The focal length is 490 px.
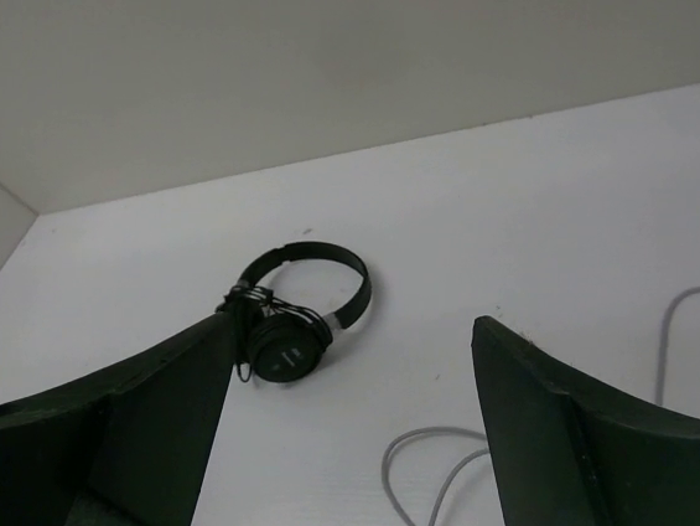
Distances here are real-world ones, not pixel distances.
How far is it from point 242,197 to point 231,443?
36.9 cm

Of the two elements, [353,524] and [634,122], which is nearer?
[353,524]

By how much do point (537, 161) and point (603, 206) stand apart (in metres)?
0.102

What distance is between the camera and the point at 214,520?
1.398ft

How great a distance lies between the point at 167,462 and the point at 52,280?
2.533 feet

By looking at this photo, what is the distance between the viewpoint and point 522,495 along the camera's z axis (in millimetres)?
99

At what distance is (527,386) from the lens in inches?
3.76

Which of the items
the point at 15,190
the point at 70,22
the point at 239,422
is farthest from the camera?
the point at 15,190

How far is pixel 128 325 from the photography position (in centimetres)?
62.9

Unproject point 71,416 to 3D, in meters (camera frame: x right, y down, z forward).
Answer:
(-0.042, 0.023, 0.074)

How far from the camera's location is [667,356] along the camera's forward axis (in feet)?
1.234

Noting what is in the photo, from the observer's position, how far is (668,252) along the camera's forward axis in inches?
16.97

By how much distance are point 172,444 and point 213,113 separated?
633mm

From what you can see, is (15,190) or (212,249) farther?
(15,190)

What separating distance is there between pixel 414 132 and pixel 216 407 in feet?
1.888

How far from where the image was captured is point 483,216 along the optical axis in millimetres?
534

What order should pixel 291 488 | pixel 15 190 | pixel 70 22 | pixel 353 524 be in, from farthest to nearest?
1. pixel 15 190
2. pixel 70 22
3. pixel 291 488
4. pixel 353 524

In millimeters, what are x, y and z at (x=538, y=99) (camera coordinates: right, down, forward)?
(233, -201, 590)

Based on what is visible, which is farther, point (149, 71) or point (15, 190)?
point (15, 190)

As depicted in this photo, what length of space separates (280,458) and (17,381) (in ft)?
1.355

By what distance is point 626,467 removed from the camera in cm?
5.9

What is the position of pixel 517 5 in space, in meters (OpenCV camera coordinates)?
(0.177, -0.272, 0.504)

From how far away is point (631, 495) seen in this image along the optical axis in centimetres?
5.8
